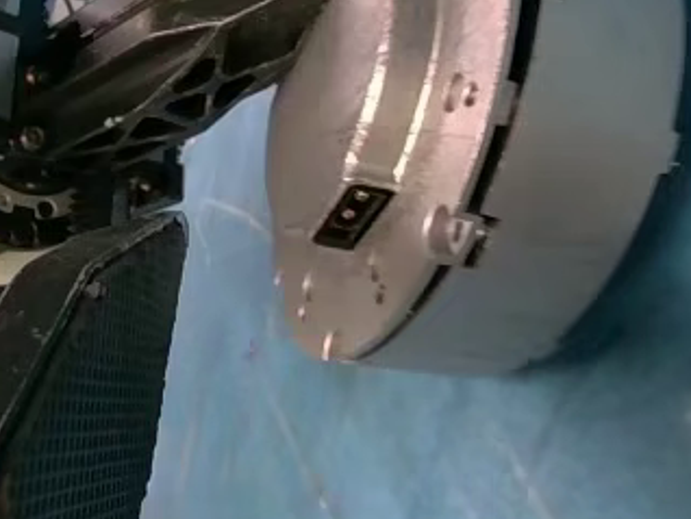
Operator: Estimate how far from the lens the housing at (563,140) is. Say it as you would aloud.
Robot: one hundred eight millimetres
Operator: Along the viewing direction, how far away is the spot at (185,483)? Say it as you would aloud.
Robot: three hundred six millimetres
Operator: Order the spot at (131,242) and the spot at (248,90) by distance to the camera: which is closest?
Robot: the spot at (131,242)
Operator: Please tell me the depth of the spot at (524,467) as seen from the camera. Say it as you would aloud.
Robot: one hundred forty-four millimetres
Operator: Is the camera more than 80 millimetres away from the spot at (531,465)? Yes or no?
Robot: yes
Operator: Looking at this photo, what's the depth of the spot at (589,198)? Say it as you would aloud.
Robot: one hundred thirteen millimetres
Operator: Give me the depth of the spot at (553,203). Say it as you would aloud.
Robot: one hundred twelve millimetres
